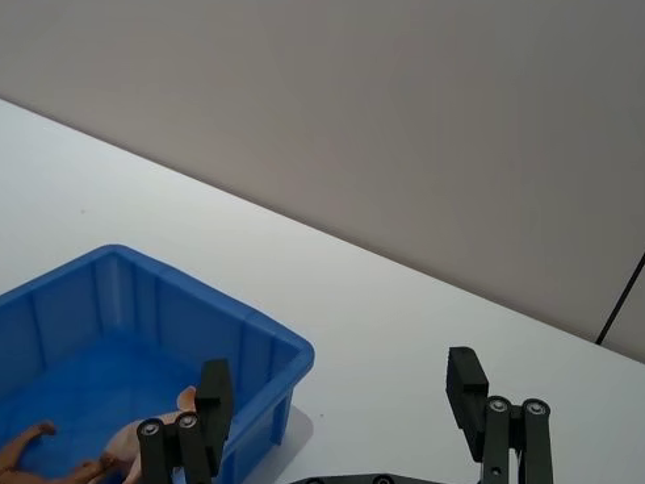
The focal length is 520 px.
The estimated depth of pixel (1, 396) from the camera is 31.8 centimetres.
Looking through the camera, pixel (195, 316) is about 34.0 centimetres away.
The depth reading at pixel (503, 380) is 40.4 centimetres.
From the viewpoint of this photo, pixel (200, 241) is 51.5 centimetres away.
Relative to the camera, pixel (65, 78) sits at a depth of 68.3 centimetres.
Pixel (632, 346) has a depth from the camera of 45.0 centimetres.
